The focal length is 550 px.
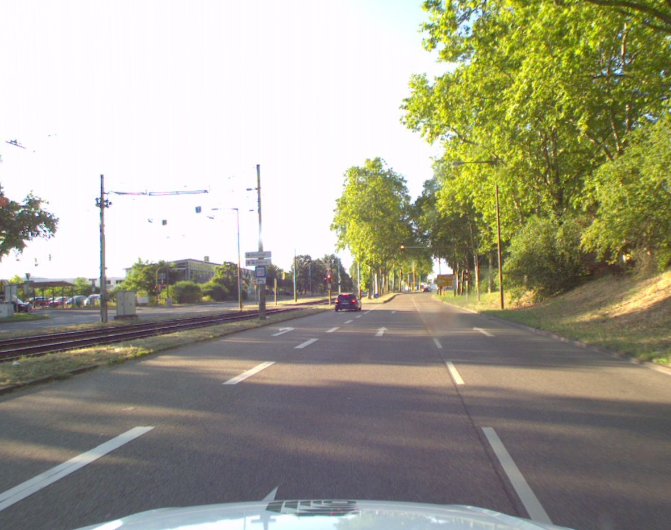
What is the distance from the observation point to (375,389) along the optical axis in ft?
27.9

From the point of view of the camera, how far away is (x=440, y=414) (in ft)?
21.9

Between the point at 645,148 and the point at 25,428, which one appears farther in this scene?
the point at 645,148

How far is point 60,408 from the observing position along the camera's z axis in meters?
7.02

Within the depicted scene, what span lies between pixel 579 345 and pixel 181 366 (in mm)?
10441

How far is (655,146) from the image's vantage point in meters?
18.1

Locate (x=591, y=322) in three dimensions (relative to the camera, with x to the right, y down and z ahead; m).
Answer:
(8.86, 2.01, 19.72)

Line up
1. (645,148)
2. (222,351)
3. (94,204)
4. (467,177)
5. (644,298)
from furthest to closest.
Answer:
(467,177)
(94,204)
(644,298)
(645,148)
(222,351)

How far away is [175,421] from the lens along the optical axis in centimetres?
634

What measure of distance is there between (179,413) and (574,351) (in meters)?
10.4

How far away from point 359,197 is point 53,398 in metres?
69.3

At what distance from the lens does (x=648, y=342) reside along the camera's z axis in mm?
13392

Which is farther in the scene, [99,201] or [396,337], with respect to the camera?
[99,201]

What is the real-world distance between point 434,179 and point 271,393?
70.7 metres

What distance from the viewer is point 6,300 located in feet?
157

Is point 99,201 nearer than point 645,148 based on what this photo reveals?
No

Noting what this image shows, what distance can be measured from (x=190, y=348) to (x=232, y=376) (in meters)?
5.73

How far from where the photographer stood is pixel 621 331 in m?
15.9

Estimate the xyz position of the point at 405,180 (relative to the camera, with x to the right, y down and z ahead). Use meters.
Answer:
(9.53, -11.58, 78.27)

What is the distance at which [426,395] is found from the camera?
26.1 ft

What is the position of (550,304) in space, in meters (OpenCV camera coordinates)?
(11.99, 2.27, 31.78)

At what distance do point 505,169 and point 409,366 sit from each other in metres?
28.3

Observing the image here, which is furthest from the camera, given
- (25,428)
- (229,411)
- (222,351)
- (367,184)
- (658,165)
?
(367,184)
